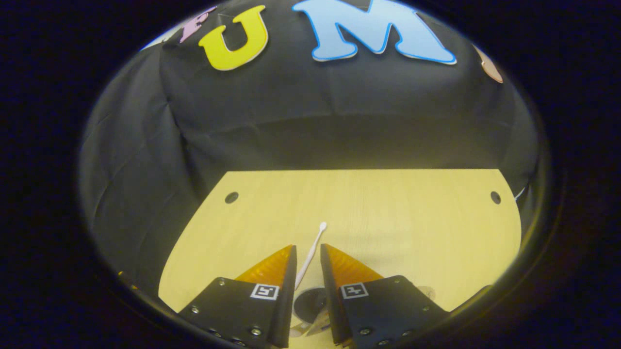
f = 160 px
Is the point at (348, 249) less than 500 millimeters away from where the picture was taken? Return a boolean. true
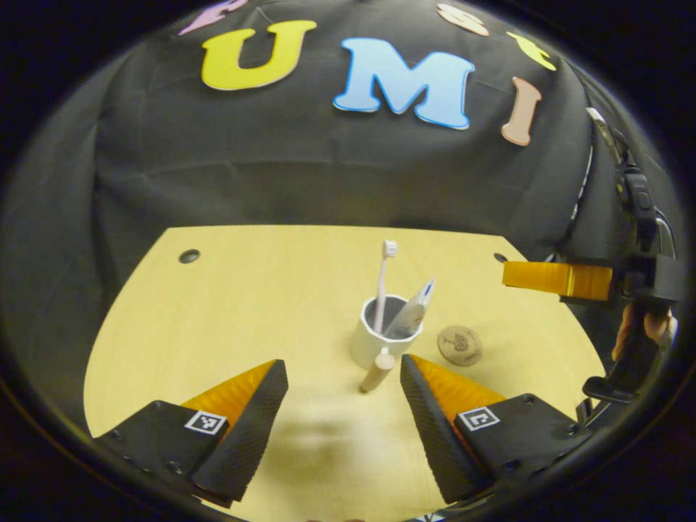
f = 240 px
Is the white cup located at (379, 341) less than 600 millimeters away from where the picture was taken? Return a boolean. true
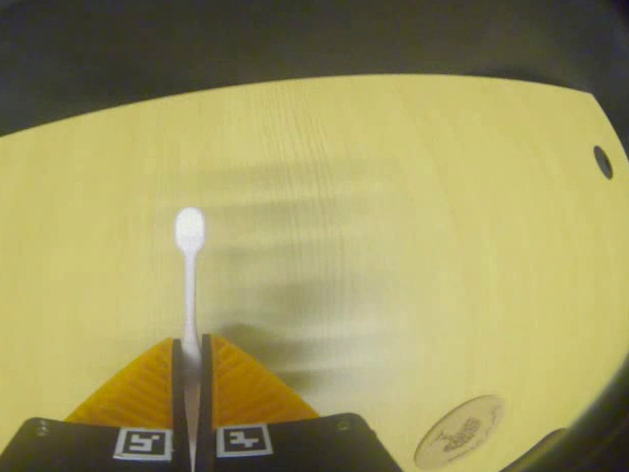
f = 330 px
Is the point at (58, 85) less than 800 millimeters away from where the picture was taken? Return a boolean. true
